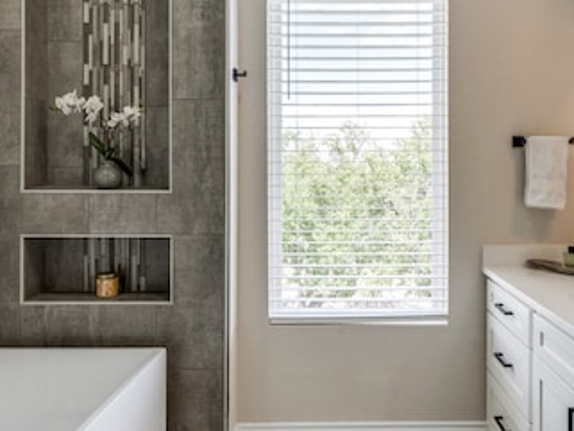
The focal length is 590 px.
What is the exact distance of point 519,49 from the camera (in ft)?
8.52

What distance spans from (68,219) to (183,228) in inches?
18.8

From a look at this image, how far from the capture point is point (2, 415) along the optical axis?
7.72 feet

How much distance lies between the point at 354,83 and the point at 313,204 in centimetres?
60

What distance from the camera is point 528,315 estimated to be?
2087 millimetres

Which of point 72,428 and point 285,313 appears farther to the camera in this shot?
point 285,313

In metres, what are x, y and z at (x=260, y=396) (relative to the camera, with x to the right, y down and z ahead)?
(-0.11, 0.84, 2.85)

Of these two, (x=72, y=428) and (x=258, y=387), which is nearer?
(x=72, y=428)

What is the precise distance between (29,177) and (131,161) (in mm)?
416

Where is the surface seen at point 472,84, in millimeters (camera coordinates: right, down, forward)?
(870, -609, 2626)

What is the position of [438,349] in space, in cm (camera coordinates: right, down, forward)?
(72, 63, 275)

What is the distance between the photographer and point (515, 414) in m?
2.27

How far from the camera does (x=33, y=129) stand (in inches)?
105

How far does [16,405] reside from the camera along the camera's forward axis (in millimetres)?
2373

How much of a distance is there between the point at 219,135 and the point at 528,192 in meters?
1.41

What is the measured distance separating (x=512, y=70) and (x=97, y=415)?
218 cm

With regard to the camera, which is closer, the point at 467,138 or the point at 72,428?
the point at 72,428

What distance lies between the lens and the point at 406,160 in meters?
2.69

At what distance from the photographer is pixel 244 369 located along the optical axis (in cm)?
285

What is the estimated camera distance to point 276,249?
2769 millimetres

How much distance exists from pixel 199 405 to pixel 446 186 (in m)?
1.45
